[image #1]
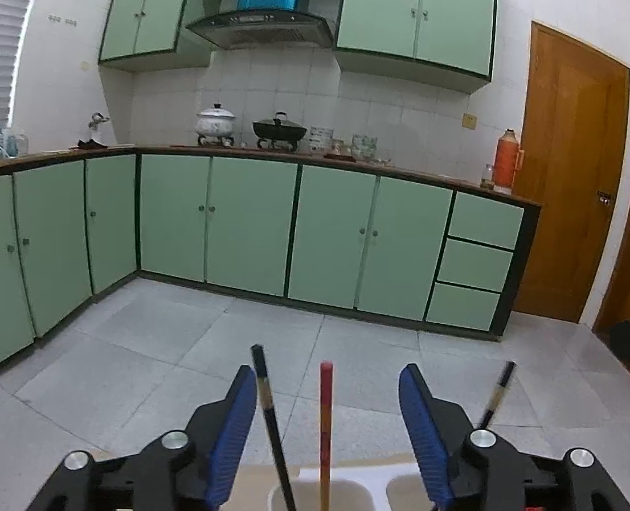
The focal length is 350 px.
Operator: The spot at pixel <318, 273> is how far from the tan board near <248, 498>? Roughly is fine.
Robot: Straight line: 5 ft.
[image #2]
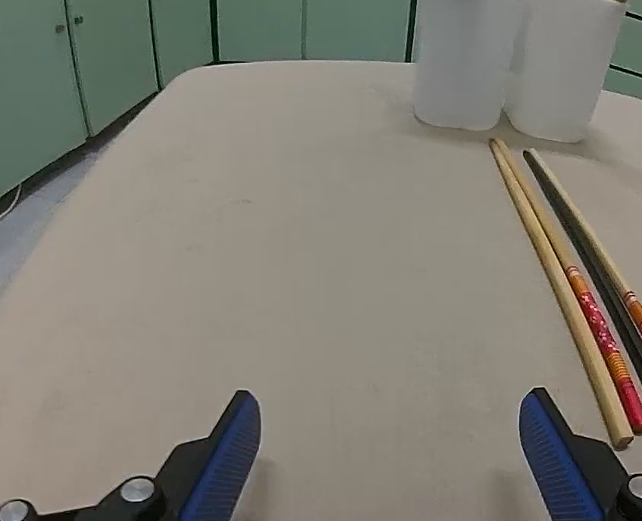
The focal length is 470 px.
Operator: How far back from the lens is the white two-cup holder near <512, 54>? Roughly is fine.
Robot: 1 ft or so.
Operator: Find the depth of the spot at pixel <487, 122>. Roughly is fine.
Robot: 1 ft from the camera.
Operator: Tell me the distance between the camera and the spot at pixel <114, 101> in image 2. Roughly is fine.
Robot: About 5 ft.
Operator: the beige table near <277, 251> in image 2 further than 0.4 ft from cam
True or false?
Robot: True
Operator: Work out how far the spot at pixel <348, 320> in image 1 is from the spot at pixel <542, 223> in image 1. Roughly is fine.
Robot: roughly 5 ft
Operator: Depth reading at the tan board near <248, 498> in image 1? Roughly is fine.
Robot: Roughly 1 ft from the viewpoint.
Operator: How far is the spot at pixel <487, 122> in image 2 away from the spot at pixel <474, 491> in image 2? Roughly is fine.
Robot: About 1 ft apart.
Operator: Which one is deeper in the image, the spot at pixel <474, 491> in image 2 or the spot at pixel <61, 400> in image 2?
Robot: The spot at pixel <61, 400> in image 2.
